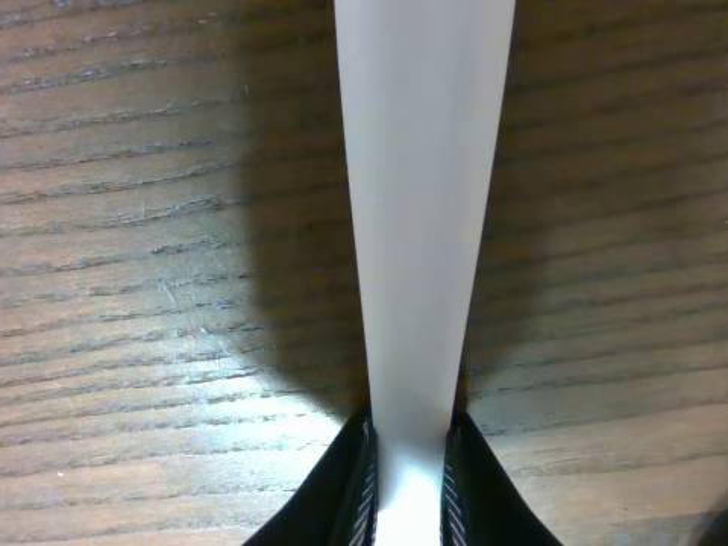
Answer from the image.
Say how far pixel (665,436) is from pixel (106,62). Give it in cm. Around 11.6cm, point to point.
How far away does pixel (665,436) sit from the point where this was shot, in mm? Somewhere near 93mm.
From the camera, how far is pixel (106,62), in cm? Approximately 7.1cm.
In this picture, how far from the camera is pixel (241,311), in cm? That's 8.7cm.
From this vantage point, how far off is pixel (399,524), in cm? Around 10.6cm.
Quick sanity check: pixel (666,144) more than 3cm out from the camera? yes
